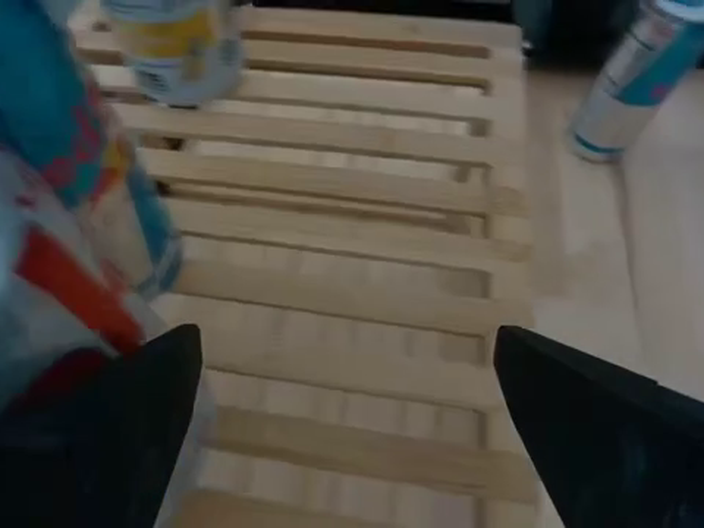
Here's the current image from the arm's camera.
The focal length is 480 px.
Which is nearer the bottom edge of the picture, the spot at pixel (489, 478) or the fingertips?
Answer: The spot at pixel (489, 478) is closer to the bottom edge than the fingertips.
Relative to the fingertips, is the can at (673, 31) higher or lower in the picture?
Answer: The can at (673, 31) is higher in the picture.
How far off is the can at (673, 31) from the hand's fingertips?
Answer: Estimated at 34.2cm.
